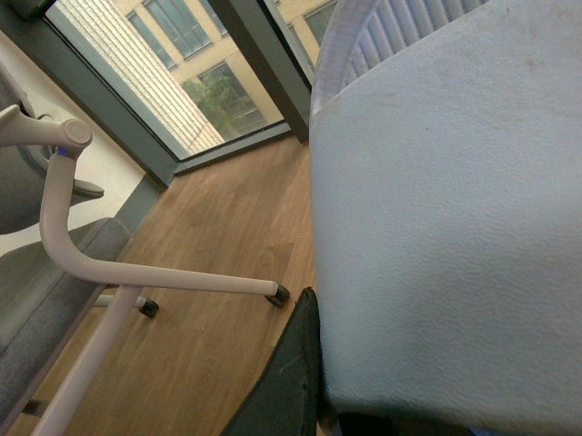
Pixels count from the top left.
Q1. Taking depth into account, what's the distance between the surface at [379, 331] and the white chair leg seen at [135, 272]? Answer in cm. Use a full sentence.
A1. The surface at [379, 331] and the white chair leg seen at [135, 272] are 55.8 centimetres apart.

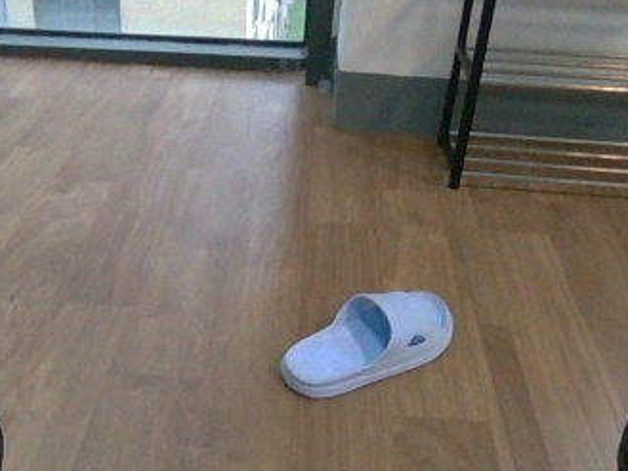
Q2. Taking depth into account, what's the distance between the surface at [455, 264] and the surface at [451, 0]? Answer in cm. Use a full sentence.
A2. The surface at [455, 264] and the surface at [451, 0] are 51.2 centimetres apart.

